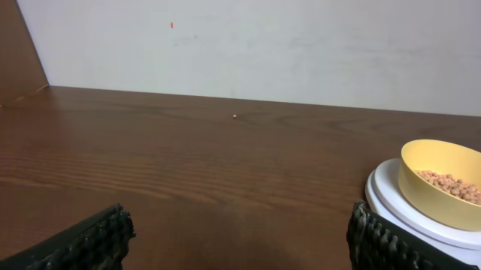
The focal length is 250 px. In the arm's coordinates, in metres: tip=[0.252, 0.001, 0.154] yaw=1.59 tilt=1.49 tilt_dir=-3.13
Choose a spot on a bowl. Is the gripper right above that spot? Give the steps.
Bowl: pixel (442, 181)
Where the gripper would land: below the picture
Error right in the picture ≈ 0.249 m
Error up in the picture ≈ 0.160 m
Picture right, in the arm's axes = (cos(yaw), sin(yaw)) = (cos(1.59), sin(1.59)) = (-0.019, 1.000)
Picture up, in the arm's axes = (-sin(yaw), cos(yaw)) = (-1.000, -0.019)
Move = error right × picture right + error up × picture up = 0.249 × (-0.019, 1.000) + 0.160 × (-1.000, -0.019) = (-0.165, 0.246) m
New position = tip + move = (0.252, 0.001) + (-0.165, 0.246) = (0.087, 0.247) m
Length of the move = √((-0.165)² + 0.246²) = 0.296 m
Lined up (within 0.02 m)? 0.296 ≥ 0.02, so no
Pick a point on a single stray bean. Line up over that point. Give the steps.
Single stray bean: pixel (234, 116)
Where the gripper would land: below the picture
Error right in the picture ≈ -0.009 m
Error up in the picture ≈ 0.411 m
Picture right, in the arm's axes = (cos(yaw), sin(yaw)) = (cos(1.59), sin(1.59)) = (-0.019, 1.000)
Picture up, in the arm's axes = (-sin(yaw), cos(yaw)) = (-1.000, -0.019)
Move = error right × picture right + error up × picture up = -0.009 × (-0.019, 1.000) + 0.411 × (-1.000, -0.019) = (-0.411, -0.017) m
New position = tip + move = (0.252, 0.001) + (-0.411, -0.017) = (-0.159, -0.016) m
Length of the move = √((-0.411)² + (-0.017)²) = 0.411 m
Already lined up (within 0.02 m)? 0.411 ≥ 0.02, so no
